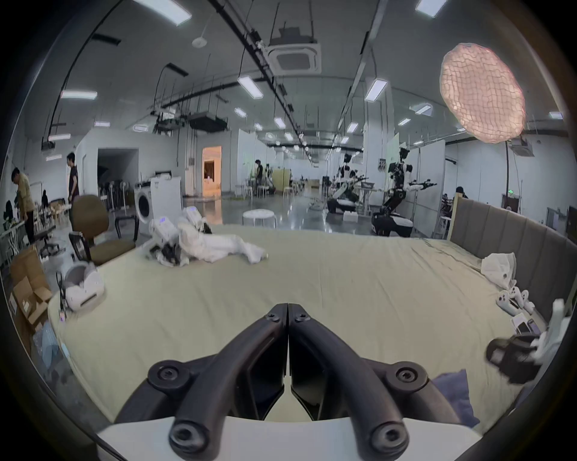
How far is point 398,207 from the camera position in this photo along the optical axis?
367.3 centimetres

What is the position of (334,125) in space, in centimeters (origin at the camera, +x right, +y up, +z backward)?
(208.0, 480.0, -657.1)

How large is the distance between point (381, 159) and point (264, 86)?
16.081 feet

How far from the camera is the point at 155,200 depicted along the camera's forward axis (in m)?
1.82

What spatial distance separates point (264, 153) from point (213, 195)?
2.86 m

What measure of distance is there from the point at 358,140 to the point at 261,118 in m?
4.39

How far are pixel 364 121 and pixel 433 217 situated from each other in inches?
191.02

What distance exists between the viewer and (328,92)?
16.660 ft

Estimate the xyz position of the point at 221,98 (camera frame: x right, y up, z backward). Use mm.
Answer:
(-2770, 5459, -5220)

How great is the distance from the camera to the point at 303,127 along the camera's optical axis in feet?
23.08

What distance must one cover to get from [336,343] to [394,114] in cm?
801.1

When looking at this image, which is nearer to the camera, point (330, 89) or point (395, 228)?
point (395, 228)

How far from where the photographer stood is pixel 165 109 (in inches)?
153.85

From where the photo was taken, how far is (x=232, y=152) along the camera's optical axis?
6272mm

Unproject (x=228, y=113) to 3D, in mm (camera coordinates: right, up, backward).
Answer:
(-2594, 5114, -5954)

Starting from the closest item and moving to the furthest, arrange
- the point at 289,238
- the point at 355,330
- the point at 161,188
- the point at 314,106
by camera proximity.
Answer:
the point at 355,330, the point at 289,238, the point at 161,188, the point at 314,106

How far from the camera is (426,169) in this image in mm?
2377

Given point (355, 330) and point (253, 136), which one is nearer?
point (355, 330)

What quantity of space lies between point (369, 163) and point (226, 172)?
5.53 m

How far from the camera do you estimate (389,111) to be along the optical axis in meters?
4.36

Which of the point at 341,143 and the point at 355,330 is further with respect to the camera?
the point at 341,143

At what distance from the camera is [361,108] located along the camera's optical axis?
16.561 feet

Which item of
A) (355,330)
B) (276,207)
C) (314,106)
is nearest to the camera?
(355,330)
